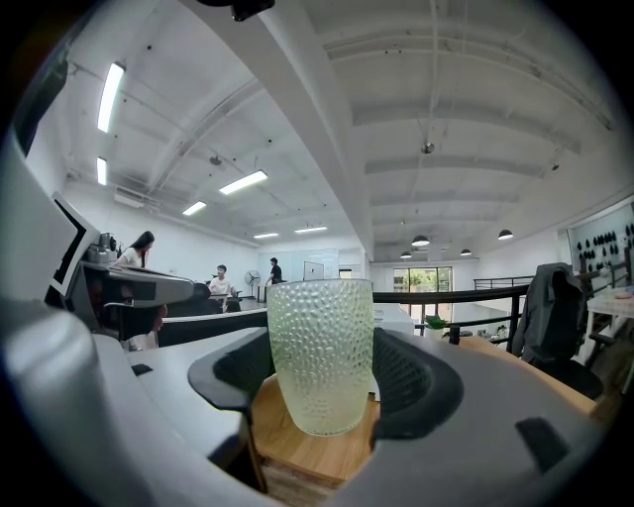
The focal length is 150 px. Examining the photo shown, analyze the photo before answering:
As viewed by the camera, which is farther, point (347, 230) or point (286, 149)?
point (347, 230)

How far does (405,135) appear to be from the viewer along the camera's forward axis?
283.8cm

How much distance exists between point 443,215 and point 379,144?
514.3 cm

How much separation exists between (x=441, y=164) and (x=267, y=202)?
22.273 feet

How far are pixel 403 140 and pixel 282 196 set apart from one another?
4807 mm

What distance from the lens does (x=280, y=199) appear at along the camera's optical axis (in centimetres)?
623.9

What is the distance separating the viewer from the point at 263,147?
3.43 meters

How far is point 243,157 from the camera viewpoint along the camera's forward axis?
3.74 meters

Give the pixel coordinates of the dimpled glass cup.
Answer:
(323,337)

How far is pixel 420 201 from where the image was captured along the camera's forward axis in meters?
5.18

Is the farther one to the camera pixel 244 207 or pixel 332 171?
pixel 244 207

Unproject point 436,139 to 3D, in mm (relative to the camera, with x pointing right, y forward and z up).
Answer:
(3028, 2691, 2980)

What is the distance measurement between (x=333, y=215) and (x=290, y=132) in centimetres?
496.9

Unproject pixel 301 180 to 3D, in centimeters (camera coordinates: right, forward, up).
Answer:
(-61.5, 500.9, 263.3)

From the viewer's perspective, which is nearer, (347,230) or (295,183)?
(295,183)

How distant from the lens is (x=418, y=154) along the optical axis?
3.37 metres

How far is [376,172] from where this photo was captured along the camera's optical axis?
13.999 feet

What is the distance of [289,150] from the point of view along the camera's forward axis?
3621mm
